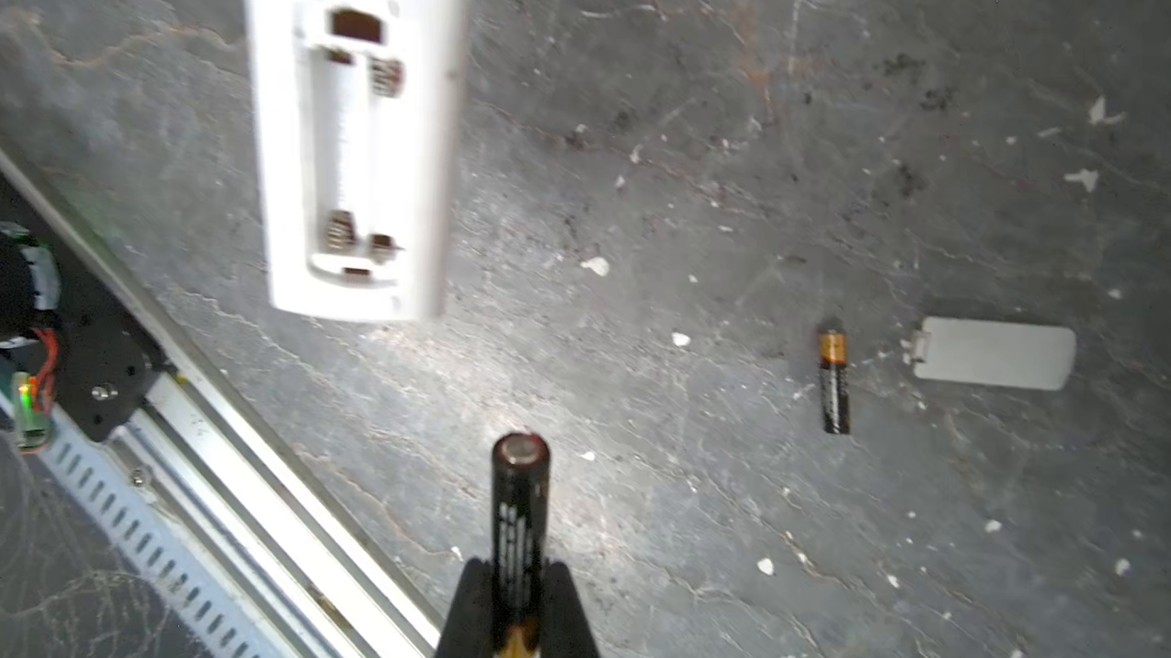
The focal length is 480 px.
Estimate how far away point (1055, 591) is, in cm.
21.2
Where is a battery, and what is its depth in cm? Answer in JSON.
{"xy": [832, 341], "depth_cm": 21.0}
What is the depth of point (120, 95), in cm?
27.3
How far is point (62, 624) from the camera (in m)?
0.318
